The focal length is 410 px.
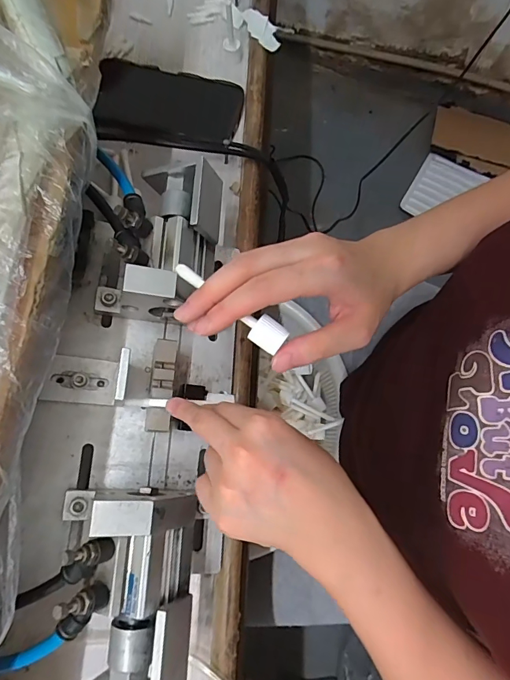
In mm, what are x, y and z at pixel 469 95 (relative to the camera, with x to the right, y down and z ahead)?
(695, -791, 1338)

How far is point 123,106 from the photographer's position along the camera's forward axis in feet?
1.482

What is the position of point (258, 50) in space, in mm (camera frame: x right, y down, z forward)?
(4, -333, 474)

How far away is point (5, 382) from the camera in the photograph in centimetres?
21.8

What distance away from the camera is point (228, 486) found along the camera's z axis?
0.229 meters

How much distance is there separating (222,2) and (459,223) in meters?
0.416

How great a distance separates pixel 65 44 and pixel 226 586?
42.1 cm

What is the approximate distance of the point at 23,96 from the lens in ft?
0.801

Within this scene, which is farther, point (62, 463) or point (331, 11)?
point (331, 11)

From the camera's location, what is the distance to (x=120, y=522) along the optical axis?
0.252m

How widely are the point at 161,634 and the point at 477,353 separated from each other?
25.6 cm

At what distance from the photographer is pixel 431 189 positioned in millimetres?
1295

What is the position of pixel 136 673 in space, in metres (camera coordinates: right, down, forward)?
(-0.074, 0.209, 0.259)

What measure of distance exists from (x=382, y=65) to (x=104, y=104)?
129.1 cm

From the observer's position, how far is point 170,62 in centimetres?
46.8

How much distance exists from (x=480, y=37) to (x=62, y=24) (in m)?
1.374

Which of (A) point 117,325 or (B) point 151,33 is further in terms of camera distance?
(B) point 151,33

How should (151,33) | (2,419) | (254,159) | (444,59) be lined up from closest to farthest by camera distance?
(2,419) → (254,159) → (151,33) → (444,59)

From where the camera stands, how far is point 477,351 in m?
0.250

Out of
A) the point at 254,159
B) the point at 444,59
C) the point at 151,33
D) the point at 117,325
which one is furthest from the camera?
the point at 444,59

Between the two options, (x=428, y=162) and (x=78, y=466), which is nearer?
(x=78, y=466)

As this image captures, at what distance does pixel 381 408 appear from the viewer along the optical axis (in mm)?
376

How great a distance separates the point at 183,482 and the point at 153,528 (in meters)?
0.073
